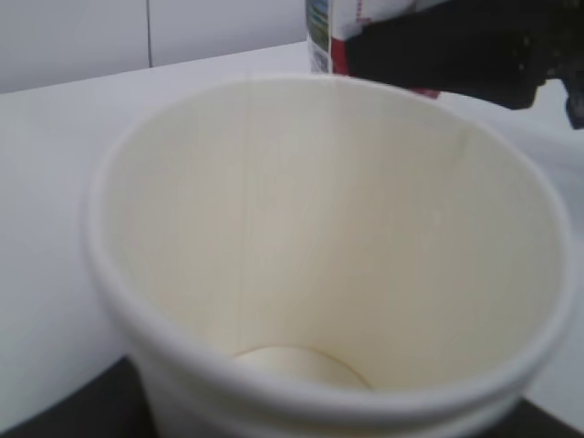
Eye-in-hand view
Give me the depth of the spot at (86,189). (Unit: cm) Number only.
22.0

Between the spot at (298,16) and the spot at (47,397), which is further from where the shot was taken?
spot at (298,16)

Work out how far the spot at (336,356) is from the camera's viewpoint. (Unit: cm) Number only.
14.8

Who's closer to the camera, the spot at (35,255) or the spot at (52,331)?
spot at (52,331)

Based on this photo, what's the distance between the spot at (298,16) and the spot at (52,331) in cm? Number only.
50.3

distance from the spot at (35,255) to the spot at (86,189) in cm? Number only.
5.1

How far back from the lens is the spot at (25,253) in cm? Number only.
17.6

